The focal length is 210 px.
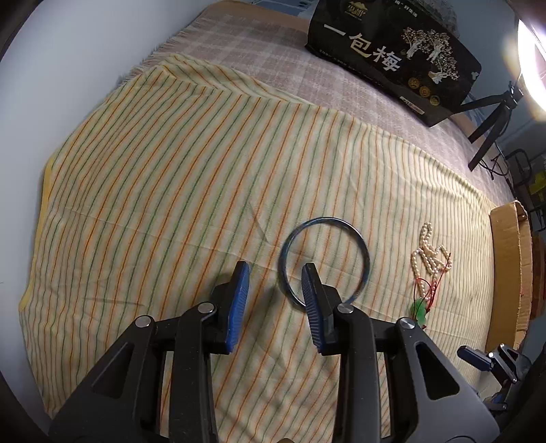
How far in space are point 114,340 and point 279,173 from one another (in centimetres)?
18.1

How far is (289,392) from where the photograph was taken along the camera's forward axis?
0.114 metres

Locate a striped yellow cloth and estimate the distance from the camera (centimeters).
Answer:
(177, 177), 13.9 centimeters

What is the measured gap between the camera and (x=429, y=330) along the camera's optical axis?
146 mm

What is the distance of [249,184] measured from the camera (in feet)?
0.489

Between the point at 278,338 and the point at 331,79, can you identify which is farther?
the point at 331,79

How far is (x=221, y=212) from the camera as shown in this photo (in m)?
0.140

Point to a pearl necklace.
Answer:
[431,254]

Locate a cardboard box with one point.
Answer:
[510,273]

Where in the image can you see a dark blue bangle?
(323, 261)

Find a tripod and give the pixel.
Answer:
(491, 116)

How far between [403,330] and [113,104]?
0.874ft

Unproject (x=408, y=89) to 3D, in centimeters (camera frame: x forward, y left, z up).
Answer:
(20.6, -18.7, 17.4)

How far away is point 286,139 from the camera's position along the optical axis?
16.7cm

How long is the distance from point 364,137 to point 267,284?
0.542 feet

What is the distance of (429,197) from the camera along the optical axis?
0.616 feet

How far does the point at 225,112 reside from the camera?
163mm

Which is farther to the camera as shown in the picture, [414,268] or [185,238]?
[414,268]

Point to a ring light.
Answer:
[532,58]

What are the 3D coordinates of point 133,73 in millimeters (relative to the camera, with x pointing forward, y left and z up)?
(160, 160, 164)

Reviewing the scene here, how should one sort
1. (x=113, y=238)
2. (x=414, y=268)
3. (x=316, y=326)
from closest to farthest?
(x=316, y=326), (x=113, y=238), (x=414, y=268)

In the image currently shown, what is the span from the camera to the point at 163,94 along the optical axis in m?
0.157

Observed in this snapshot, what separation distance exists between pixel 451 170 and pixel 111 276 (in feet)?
1.293
